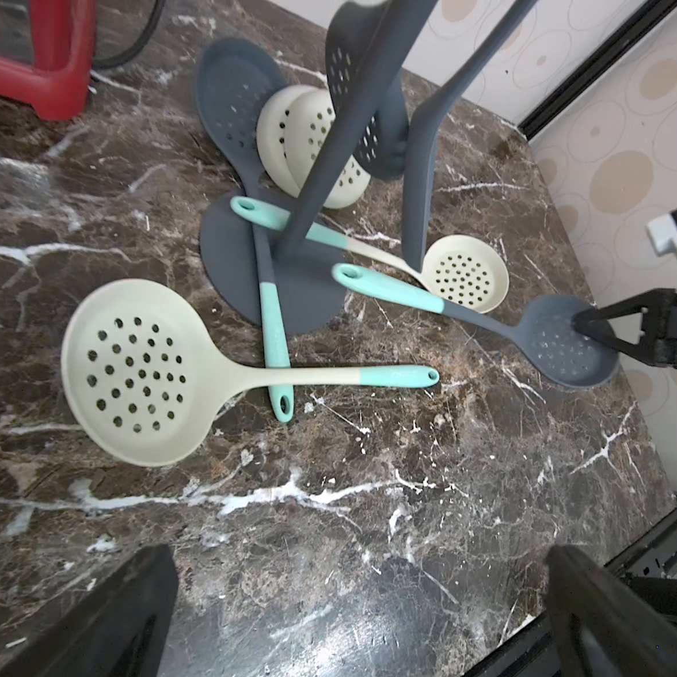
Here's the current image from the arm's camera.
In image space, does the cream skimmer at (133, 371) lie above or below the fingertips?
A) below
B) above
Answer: B
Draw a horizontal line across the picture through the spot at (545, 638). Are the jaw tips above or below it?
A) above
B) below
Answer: A
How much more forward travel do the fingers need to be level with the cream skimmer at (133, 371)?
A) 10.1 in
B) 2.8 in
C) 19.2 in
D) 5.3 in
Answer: D
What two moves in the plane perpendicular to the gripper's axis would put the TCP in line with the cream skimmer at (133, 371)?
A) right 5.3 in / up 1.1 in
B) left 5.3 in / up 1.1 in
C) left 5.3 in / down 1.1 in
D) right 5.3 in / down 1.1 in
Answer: C
